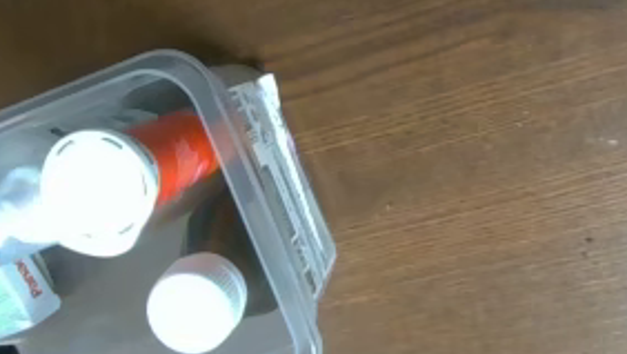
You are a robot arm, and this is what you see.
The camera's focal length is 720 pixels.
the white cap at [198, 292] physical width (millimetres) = 34
